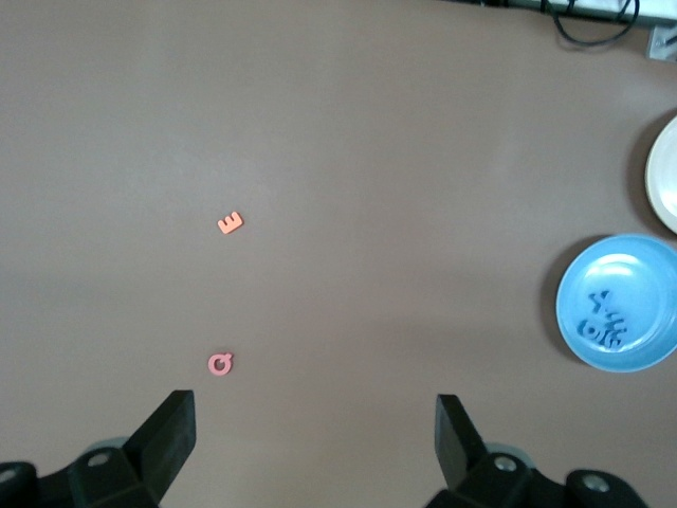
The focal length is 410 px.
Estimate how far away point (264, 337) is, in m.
0.607
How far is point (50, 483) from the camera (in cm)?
10.5
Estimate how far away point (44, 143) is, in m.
0.586
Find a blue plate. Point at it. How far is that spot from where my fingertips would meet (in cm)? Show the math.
Where the fingertips would meet: at (316, 413), depth ≈ 16.4 cm
Blue plate: at (617, 295), depth ≈ 59.4 cm
Ahead = object depth - fingertip depth = 59.4 - 16.4 = 43.0 cm
Right of the fingertips ≈ 41.3 cm
Down from the fingertips ≈ -0.8 cm
Distance = √(ahead² + right² + down²) = √(43.0² + 41.3² + (-0.8)²) = 59.6 cm
